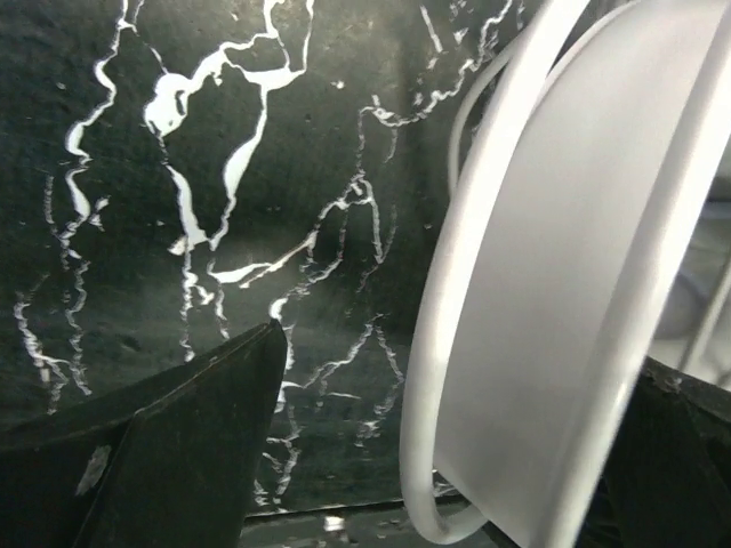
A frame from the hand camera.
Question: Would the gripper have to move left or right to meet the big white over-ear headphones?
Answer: Right.

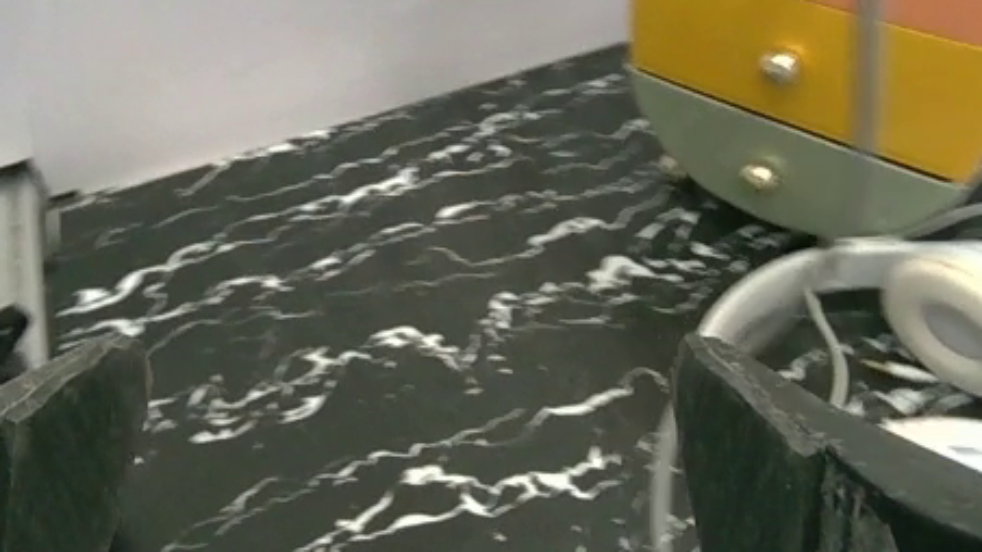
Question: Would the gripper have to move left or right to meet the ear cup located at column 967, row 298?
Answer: Right.

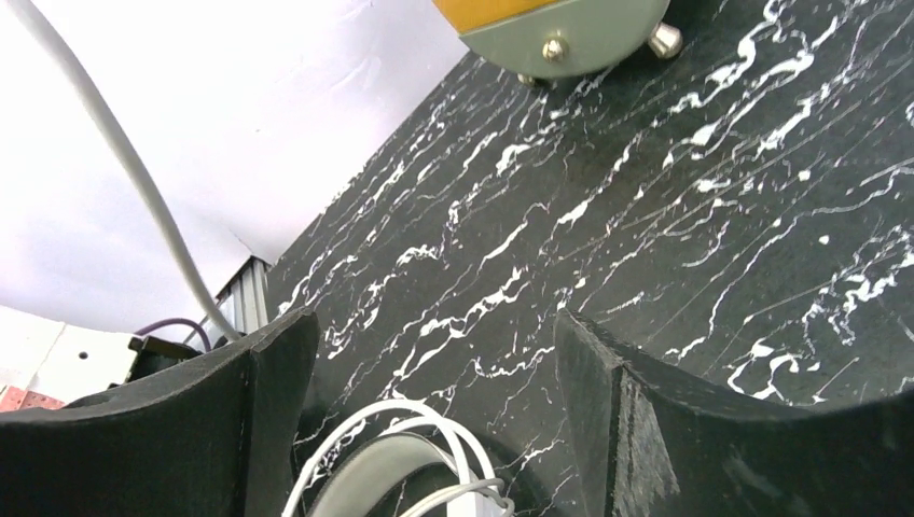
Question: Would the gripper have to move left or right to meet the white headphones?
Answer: Left.

